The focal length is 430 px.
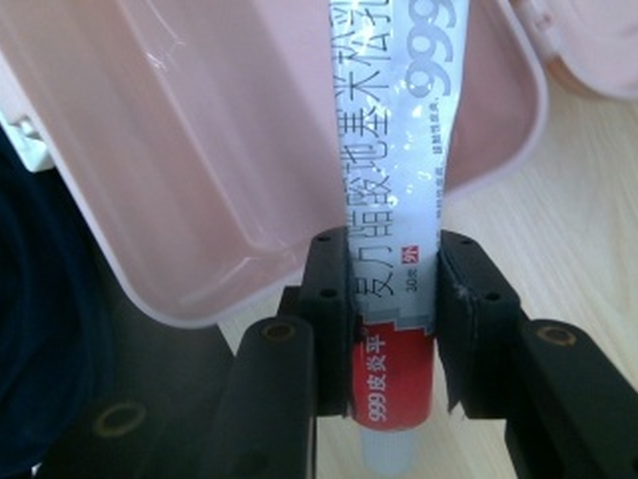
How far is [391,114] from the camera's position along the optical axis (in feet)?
0.26

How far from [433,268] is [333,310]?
0.03m

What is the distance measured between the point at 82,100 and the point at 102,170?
0.04m

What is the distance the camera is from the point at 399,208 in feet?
0.28

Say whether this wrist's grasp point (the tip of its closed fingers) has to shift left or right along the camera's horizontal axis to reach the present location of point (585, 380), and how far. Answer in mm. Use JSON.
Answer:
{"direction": "right", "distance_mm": 19}

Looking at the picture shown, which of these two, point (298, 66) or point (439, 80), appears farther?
point (298, 66)

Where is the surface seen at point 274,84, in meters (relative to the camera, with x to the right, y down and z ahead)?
(-0.027, -0.094, 0.266)

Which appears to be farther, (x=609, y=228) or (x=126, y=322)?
(x=126, y=322)

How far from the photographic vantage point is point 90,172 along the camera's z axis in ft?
0.55

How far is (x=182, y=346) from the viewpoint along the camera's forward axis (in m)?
0.35

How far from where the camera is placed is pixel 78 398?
351 mm

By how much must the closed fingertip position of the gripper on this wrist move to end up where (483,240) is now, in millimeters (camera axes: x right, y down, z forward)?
(86, -6, 153)

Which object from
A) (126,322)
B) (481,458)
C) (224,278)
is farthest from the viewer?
(126,322)

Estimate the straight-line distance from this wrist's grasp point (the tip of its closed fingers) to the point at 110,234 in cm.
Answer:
10.5

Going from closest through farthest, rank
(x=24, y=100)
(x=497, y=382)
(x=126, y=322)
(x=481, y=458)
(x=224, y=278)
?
(x=497, y=382) < (x=24, y=100) < (x=224, y=278) < (x=481, y=458) < (x=126, y=322)

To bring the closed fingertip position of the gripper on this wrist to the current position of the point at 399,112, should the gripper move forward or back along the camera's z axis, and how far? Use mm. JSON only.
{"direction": "back", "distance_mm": 32}

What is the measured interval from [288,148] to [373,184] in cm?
19.1

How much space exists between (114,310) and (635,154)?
0.38 m

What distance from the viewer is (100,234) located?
0.16 meters

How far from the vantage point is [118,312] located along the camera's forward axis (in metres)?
0.35

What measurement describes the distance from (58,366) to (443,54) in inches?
14.49

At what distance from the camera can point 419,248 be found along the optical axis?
8.9 centimetres

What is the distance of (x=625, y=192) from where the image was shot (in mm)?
249

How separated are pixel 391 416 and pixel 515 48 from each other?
0.12 m

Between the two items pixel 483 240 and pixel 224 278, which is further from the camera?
pixel 483 240

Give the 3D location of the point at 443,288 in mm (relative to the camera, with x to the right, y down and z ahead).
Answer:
(26, 10, 87)

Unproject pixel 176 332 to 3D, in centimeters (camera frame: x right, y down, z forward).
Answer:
(-11.1, 7.3, 34.9)
